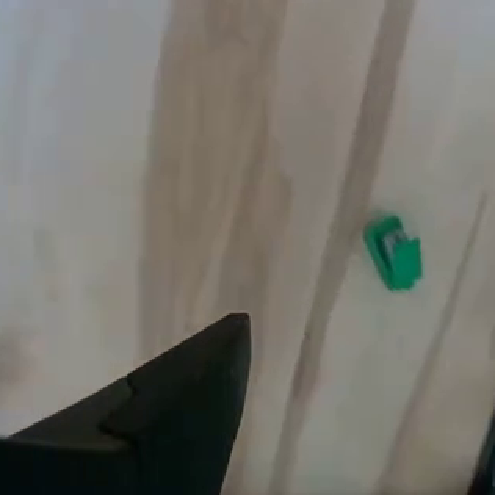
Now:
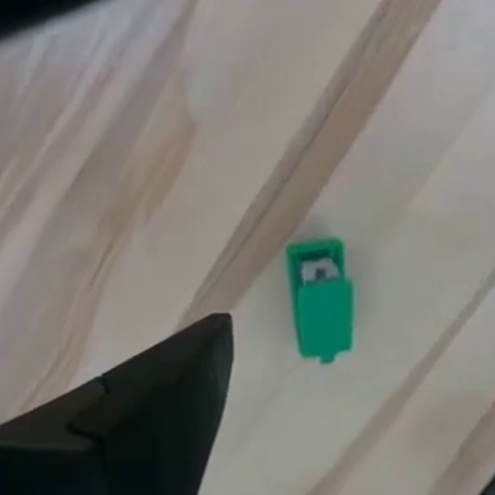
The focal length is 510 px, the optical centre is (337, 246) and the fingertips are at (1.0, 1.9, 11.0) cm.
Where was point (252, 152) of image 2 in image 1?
[328, 180]
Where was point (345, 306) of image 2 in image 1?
[416, 252]
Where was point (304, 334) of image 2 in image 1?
[397, 277]
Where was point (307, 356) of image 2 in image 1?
[395, 289]
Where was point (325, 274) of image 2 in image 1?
[399, 237]
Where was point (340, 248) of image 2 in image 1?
[398, 220]
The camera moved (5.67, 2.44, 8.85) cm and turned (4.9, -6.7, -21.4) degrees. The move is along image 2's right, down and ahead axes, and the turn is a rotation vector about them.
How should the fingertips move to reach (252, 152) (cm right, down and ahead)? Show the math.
In image 1: (328, 180)
Lens distortion: small
Without the rotation = (328, 180) rotated by (-4.9, 6.7, 21.4) degrees = (403, 235)
Shift in x = 403 − 252 = 151 px
Pixels from centre = 403 − 337 = 66 px
Depth = (focal length × move right − pixels from centre × move ahead) / shift = (510 × 5.67 − 66 × 8.85) / 151 = (2891.7 − 584.1) / 151 = 2307.6 / 151 = 15.3 cm
Right of the camera = (x − centre x) × depth / focal length = (252 − 337) × 15.3 / 510 = -2.5 cm
Down from the camera = (y − centre y) × depth / focal length = (152 − 246) × 15.3 / 510 = -2.8 cm
From the fingertips = (right, down, depth) − fingertips = (-2.5, -2.8, 15.3) − (1.0, 1.9, 11.0) = (-3.5, -4.7, 4.3) cm
Between the fingers? no
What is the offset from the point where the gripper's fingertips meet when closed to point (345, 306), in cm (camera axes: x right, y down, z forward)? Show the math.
In image 1: (416, 252)
Lens distortion: small
Without the rotation = (416, 252) rotated by (-4.9, 6.7, 21.4) degrees = (462, 336)
Shift in x = 462 − 345 = 117 px
Pixels from centre = 462 − 337 = 125 px
Depth = (focal length × move right − pixels from centre × move ahead) / shift = (510 × 5.67 − 125 × 8.85) / 117 = (2891.7 − 1106.25) / 117 = 1785.45 / 117 = 15.3 cm
Right of the camera = (x − centre x) × depth / focal length = (345 − 337) × 15.3 / 510 = 0.2 cm
Down from the camera = (y − centre y) × depth / focal length = (306 − 246) × 15.3 / 510 = 1.8 cm
From the fingertips = (right, down, depth) − fingertips = (0.2, 1.8, 15.3) − (1.0, 1.9, 11.0) = (-0.8, -0.1, 4.3) cm
Between the fingers? no
